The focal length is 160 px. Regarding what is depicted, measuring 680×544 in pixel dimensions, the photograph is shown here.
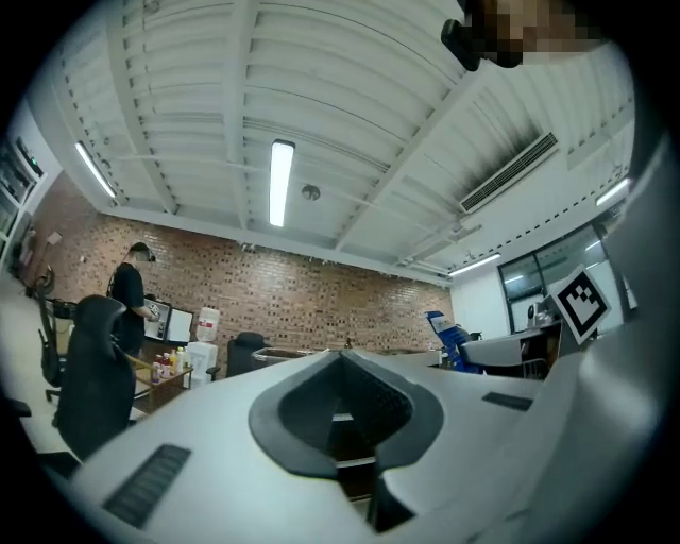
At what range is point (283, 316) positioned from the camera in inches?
126.95

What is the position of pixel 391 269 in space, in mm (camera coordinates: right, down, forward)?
(1403, -18, 4552)

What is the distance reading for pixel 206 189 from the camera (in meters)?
2.679

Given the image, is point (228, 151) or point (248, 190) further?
point (248, 190)

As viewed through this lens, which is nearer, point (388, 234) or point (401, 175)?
point (401, 175)

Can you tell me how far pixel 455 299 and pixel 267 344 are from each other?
19.529ft

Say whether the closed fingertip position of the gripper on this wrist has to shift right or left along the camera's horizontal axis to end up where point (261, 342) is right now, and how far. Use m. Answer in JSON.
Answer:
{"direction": "left", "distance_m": 1.274}

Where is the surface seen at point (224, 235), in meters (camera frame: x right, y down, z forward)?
(-2.803, -0.823, 3.289)

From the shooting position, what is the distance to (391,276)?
461.8 centimetres

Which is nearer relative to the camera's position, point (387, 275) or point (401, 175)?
point (401, 175)

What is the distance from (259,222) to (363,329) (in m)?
3.734

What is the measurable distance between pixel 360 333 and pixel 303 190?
3.265 m

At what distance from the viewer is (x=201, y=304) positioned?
2682 millimetres

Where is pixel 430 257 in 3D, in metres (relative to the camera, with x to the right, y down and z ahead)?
(2.686, -0.377, 4.580)

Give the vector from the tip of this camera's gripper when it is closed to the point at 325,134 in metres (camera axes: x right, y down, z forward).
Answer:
(-0.249, -1.942, 1.740)

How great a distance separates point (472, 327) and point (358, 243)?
4660 mm

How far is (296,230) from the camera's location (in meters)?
3.902

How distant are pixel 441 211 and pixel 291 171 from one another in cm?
296.7

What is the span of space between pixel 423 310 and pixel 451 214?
3.036 meters

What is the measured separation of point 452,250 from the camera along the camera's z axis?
4124 millimetres

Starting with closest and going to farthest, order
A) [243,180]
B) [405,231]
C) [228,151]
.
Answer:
[228,151]
[243,180]
[405,231]

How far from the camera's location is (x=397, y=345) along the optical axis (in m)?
4.005

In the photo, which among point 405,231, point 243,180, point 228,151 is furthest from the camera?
point 405,231

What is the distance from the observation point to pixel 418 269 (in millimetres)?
4929

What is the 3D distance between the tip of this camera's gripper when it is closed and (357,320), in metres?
3.902

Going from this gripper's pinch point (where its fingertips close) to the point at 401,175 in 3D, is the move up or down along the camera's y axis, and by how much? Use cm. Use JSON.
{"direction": "up", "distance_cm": 142.9}

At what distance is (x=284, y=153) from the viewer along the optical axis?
1594 mm
